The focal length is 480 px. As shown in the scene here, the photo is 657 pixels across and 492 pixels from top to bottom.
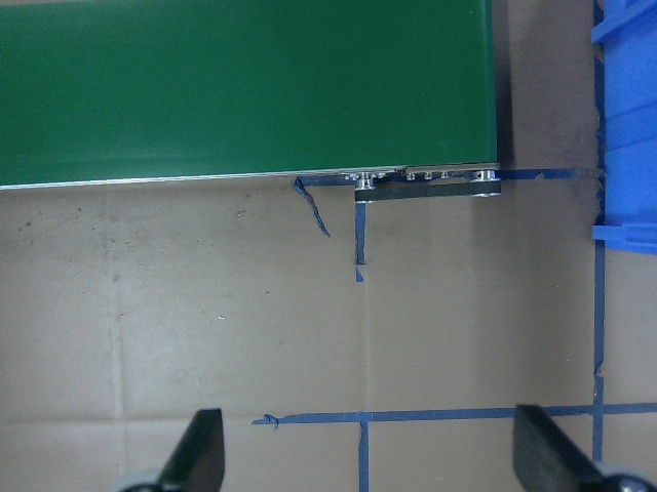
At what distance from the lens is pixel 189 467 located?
0.113 metres

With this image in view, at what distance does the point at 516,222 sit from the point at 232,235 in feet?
0.927

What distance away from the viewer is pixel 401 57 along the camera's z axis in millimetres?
398

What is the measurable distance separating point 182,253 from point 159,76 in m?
0.168

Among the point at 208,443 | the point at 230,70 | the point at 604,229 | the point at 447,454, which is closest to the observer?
the point at 208,443

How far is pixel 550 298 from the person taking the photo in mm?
479

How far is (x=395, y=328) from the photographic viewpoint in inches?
18.91

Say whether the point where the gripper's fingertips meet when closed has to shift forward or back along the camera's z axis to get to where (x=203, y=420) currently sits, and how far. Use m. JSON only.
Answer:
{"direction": "back", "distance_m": 0.024}

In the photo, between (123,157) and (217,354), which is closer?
(123,157)

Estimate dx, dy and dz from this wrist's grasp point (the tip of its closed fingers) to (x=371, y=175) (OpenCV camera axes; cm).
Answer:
(2.4, -11.9, 25.8)

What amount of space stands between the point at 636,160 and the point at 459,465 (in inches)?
13.31

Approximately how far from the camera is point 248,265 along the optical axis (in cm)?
47.7

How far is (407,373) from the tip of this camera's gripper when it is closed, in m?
0.337

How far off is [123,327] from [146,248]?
8.3cm

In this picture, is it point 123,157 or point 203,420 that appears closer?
point 203,420

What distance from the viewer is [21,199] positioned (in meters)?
0.472

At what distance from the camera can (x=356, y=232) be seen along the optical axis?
0.475 meters

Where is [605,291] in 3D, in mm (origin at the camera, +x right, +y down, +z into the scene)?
(276, 46, 479)

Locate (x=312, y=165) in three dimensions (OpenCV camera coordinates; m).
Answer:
(-0.015, -0.068, 0.400)

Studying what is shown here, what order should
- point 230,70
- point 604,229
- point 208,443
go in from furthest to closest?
point 604,229, point 230,70, point 208,443

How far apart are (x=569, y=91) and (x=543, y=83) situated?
27mm

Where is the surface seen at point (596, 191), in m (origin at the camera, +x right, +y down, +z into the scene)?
(0.264, -0.054, 0.472)

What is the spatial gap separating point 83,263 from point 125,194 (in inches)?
3.23

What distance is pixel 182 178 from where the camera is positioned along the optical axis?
1.322ft

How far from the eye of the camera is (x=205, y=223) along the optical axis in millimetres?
474

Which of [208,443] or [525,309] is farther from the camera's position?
[525,309]

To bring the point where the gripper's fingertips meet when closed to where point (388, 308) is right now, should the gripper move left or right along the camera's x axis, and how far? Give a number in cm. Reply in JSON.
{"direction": "right", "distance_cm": 4.6}
